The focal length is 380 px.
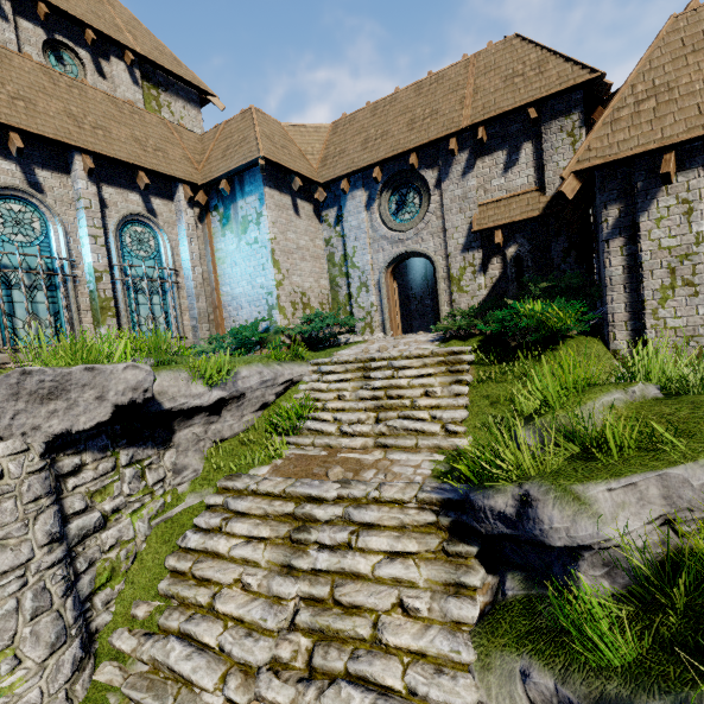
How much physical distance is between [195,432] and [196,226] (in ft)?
28.5

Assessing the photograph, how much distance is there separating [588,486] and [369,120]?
14.9m

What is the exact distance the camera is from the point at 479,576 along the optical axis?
4530mm

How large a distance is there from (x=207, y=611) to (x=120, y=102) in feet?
51.4

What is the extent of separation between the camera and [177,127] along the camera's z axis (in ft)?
49.4

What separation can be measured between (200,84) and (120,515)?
1882cm

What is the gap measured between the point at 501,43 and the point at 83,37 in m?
14.5

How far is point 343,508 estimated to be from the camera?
581 centimetres

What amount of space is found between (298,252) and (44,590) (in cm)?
1127

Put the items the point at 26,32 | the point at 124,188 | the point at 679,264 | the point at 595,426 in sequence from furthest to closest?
the point at 26,32 > the point at 124,188 > the point at 679,264 > the point at 595,426

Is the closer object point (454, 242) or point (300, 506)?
point (300, 506)

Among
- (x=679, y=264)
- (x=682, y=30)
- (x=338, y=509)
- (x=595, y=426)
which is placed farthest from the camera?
(x=682, y=30)

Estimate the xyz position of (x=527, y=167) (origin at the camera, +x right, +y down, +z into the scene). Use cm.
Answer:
(507, -530, 1098)

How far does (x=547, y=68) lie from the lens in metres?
10.6

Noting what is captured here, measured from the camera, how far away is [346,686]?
157 inches

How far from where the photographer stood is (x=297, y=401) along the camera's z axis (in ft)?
31.7

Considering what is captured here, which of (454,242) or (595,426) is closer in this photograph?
(595,426)

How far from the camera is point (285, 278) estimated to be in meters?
13.0

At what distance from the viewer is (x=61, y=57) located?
13.5 metres

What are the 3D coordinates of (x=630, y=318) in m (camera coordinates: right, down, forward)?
(5.62, -0.67, 7.56)

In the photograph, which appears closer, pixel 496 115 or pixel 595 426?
pixel 595 426

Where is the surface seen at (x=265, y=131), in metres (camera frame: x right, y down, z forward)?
(-3.04, -7.77, 13.62)

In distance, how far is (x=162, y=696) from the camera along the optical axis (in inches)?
176
